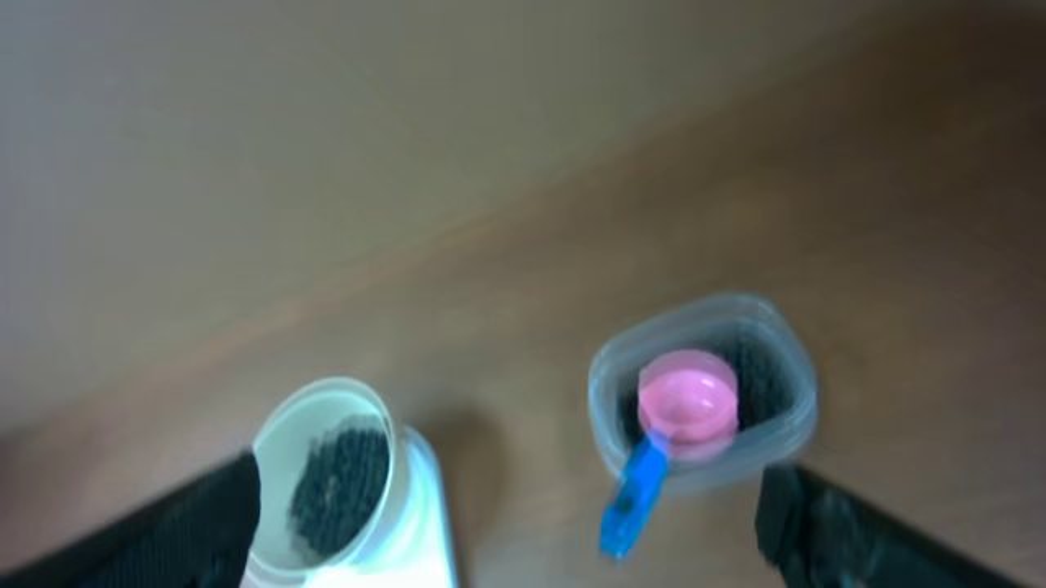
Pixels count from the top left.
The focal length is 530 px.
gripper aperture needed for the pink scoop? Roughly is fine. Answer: 7 centimetres
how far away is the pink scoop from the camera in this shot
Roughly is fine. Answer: 43 centimetres
